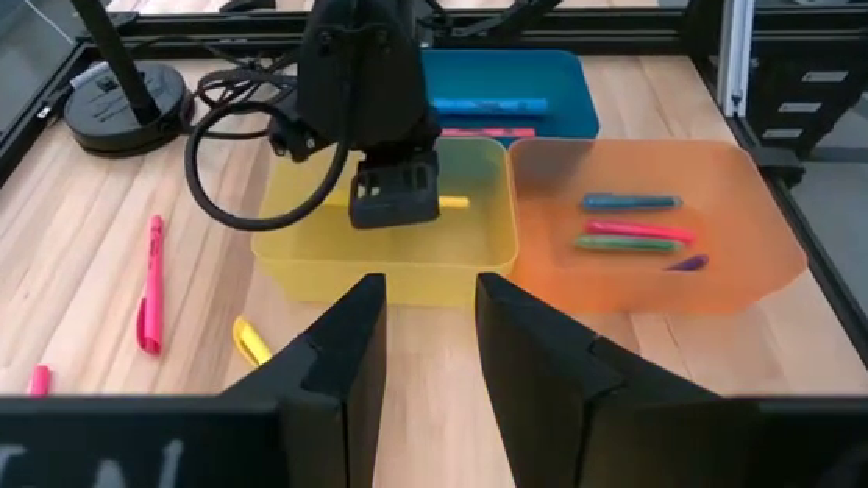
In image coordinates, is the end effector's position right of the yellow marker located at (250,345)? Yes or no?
Yes.

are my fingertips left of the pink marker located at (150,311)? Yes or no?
No.

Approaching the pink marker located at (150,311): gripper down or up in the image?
down

